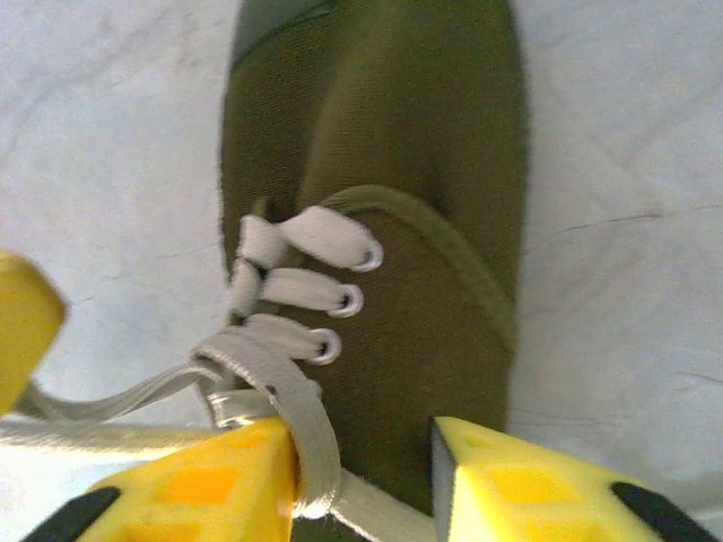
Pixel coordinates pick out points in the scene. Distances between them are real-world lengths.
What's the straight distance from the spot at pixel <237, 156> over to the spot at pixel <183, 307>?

Best guess: 10.2 centimetres.

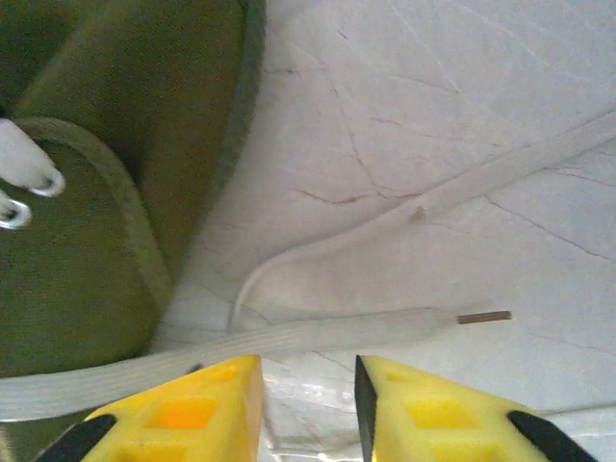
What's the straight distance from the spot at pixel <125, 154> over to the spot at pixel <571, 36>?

Best guess: 15.1 centimetres.

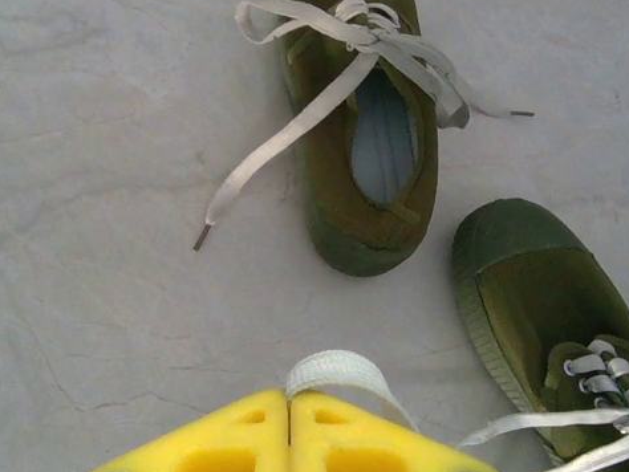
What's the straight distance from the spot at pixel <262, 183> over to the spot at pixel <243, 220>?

Best guess: 2.9 centimetres.

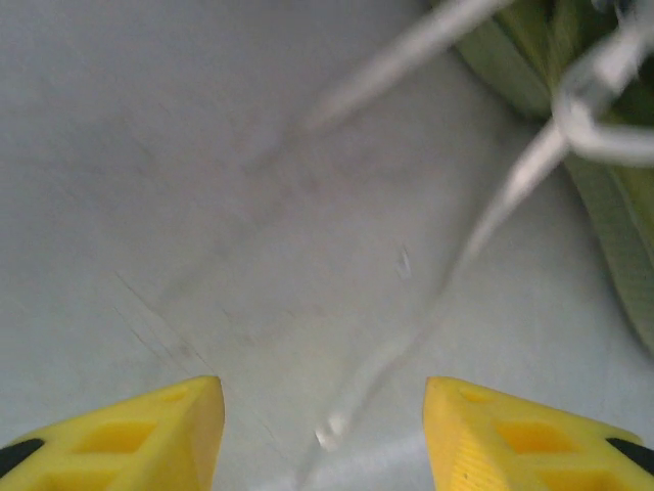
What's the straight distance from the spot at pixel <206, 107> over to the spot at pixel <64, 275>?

Best guess: 8.0 centimetres.

